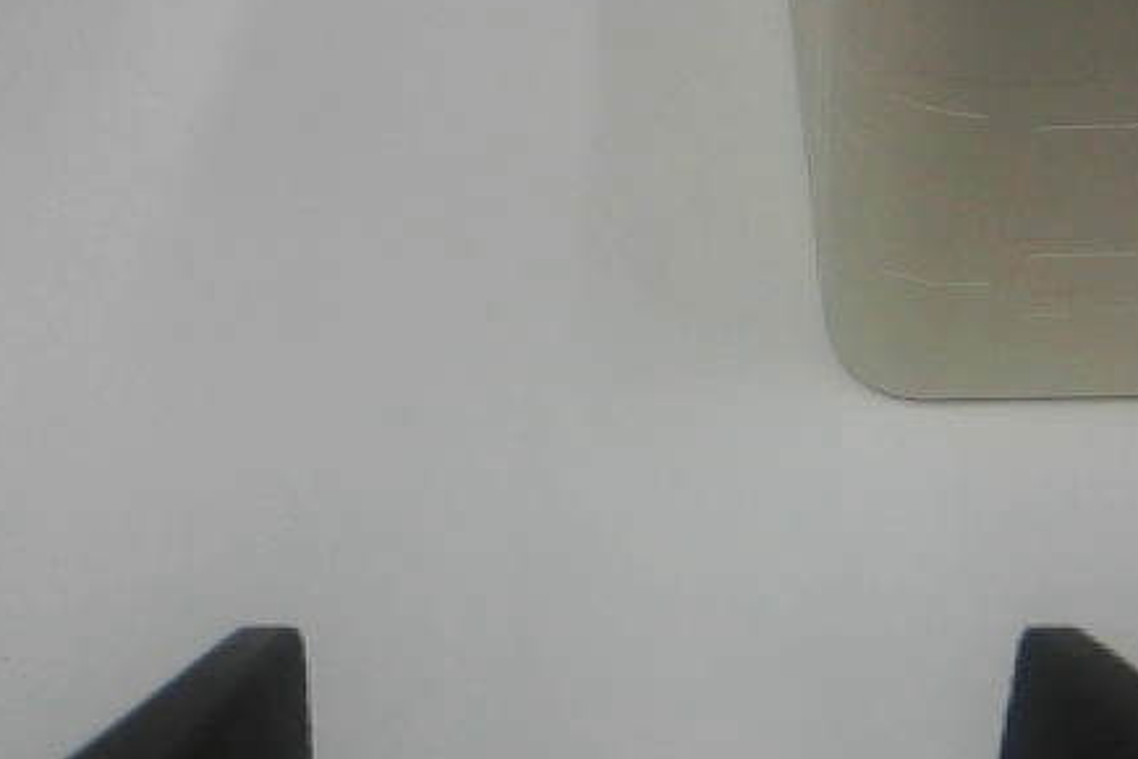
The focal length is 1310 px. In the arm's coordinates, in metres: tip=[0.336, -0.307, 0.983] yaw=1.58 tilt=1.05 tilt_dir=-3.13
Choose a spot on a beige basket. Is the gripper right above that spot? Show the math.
Beige basket: pixel (1123, 192)
Where the gripper would land: below the image
Gap right in the image ≈ 0.132 m
Gap up in the image ≈ 0.210 m
Image right, in the arm's axes = (cos(yaw), sin(yaw)) = (cos(1.58), sin(1.58)) = (-0.009, 1.000)
Image up, in the arm's axes = (-sin(yaw), cos(yaw)) = (-1.000, -0.009)
Move = gap right × image right + gap up × image up = 0.132 × (-0.009, 1.000) + 0.210 × (-1.000, -0.009) = (-0.211, 0.130) m
Target = tip + move = (0.336, -0.307) + (-0.211, 0.130) = (0.125, -0.177) m
Distance to move = √((-0.211)² + 0.130²) = 0.248 m
Lined up (within 0.02 m)? 0.248 ≥ 0.02, so no
